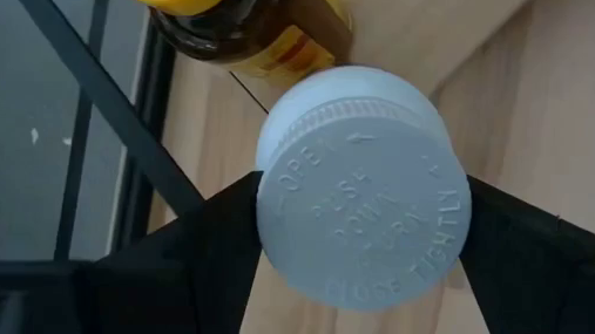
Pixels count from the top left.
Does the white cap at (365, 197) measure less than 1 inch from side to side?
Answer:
no
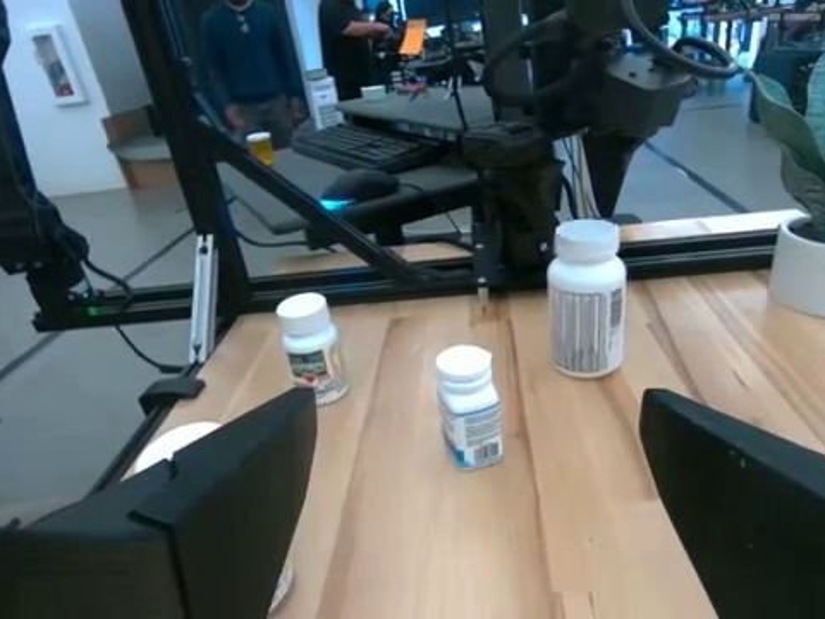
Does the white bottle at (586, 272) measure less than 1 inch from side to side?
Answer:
no
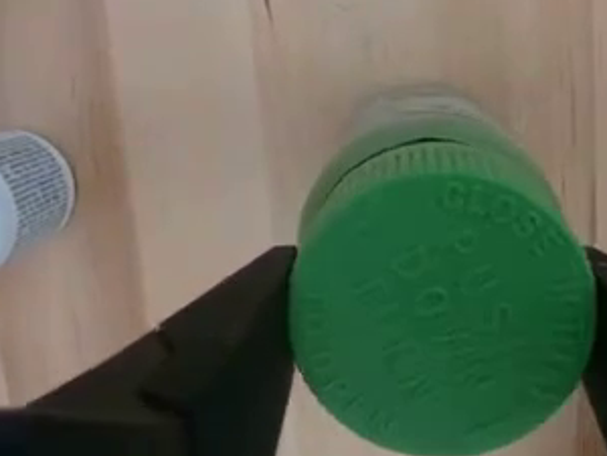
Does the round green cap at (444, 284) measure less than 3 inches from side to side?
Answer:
yes
